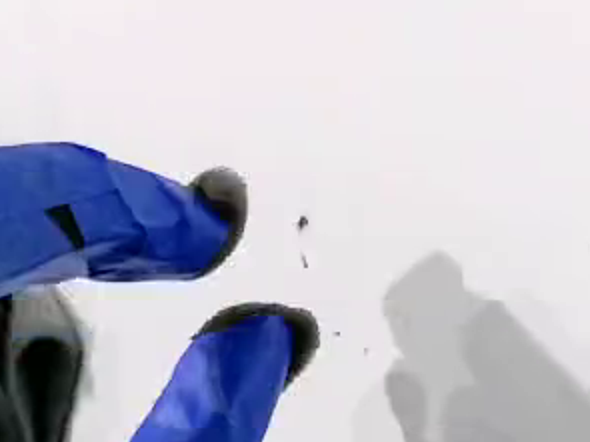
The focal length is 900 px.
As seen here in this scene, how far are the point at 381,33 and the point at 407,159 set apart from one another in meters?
0.028

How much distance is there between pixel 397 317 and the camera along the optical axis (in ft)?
0.541

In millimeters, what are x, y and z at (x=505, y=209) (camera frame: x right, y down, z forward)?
(35, -2, 147)

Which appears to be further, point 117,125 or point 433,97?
point 117,125

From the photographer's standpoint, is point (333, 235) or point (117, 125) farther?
point (117, 125)

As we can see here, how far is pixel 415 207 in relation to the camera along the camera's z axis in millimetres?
166

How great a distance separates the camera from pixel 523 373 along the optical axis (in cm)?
13.8

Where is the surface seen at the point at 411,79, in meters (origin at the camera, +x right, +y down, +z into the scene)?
(0.022, -0.027, 0.171)

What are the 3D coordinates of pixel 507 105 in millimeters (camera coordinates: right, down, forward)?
(36, -19, 150)

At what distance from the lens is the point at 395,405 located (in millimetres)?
161

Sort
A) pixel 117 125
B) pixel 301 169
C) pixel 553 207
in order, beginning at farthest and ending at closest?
pixel 117 125, pixel 301 169, pixel 553 207

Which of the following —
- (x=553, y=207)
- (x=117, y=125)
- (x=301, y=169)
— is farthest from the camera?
(x=117, y=125)

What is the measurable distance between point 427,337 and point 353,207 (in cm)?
3.5

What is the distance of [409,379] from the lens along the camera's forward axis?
160mm

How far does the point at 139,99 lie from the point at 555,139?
162 mm

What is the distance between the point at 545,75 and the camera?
143mm

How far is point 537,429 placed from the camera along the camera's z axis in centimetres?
13.4

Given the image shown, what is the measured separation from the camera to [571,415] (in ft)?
0.425

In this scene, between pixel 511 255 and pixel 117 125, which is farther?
pixel 117 125

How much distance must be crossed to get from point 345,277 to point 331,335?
12 mm

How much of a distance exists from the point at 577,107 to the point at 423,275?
42 mm

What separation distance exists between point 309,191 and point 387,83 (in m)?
0.031

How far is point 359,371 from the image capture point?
0.172m
